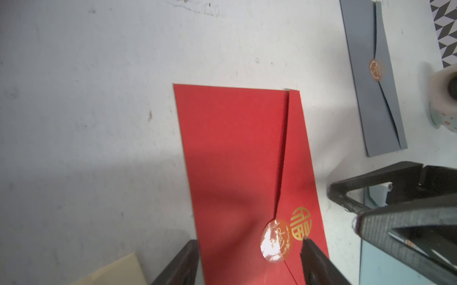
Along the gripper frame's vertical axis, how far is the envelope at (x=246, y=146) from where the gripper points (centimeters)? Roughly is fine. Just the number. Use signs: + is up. +4
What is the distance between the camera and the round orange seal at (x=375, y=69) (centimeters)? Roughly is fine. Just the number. 23
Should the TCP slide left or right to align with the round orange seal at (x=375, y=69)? right
